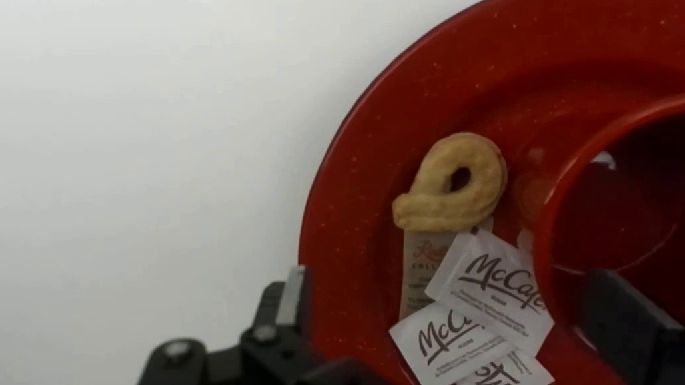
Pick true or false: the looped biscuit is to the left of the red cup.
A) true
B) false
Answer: A
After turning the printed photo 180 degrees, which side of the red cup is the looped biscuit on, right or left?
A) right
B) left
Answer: A
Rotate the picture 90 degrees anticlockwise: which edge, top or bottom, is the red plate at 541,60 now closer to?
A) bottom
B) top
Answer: B
